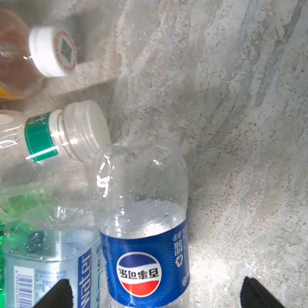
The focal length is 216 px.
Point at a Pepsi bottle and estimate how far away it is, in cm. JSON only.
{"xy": [140, 211], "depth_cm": 12.0}
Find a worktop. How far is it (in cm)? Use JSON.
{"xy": [304, 145], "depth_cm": 14.9}
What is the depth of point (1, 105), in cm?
20.2
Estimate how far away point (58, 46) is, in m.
0.143
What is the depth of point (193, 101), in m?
0.163
